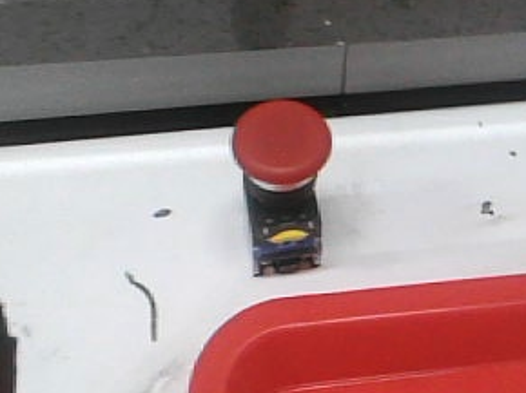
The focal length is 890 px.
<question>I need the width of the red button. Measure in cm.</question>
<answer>3.8</answer>
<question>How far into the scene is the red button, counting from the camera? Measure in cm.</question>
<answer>34.0</answer>
